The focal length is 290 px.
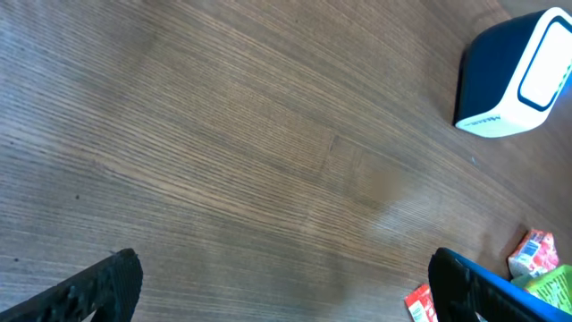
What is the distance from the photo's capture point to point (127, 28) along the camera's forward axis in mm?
193

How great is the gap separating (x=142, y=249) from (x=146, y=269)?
0.55 inches

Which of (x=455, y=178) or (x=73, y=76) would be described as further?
(x=455, y=178)

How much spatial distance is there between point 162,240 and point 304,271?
12.2 cm

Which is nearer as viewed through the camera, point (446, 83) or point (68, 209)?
point (68, 209)

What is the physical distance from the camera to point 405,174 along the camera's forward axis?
0.312m

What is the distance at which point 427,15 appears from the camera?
0.331 meters

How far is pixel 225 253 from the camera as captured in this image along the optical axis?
22.3 cm

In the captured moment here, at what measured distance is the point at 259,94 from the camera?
237 mm

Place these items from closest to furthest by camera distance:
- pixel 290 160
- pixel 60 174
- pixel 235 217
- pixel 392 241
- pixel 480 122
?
1. pixel 60 174
2. pixel 235 217
3. pixel 290 160
4. pixel 392 241
5. pixel 480 122

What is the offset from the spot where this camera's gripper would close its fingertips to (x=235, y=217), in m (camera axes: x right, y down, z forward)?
(-0.040, 0.010, 0.131)

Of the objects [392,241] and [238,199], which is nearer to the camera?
[238,199]

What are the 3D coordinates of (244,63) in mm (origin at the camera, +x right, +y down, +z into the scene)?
(-34, -78, 231)

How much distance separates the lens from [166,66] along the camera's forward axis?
204 mm

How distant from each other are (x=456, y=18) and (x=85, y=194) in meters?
0.428

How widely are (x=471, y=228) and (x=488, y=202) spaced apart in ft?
0.159

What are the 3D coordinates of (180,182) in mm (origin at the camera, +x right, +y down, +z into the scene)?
(-77, 15, 208)

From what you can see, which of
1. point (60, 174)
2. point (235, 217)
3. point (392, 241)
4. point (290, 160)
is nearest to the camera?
point (60, 174)

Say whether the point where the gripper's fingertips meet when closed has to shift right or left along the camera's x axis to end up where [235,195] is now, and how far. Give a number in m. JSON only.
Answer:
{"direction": "left", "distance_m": 0.040}

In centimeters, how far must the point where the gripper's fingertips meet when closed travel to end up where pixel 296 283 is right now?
17.2

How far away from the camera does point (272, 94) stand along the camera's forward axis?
9.52 inches

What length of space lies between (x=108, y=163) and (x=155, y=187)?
33 millimetres

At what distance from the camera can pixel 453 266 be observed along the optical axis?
0.083m

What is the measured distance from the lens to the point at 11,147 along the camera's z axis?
6.55 inches

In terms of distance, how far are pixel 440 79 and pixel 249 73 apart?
238mm

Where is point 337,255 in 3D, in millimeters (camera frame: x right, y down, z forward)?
(47, 88, 271)

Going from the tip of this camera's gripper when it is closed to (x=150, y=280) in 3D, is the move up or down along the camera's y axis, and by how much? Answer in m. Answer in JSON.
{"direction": "down", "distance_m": 0.048}
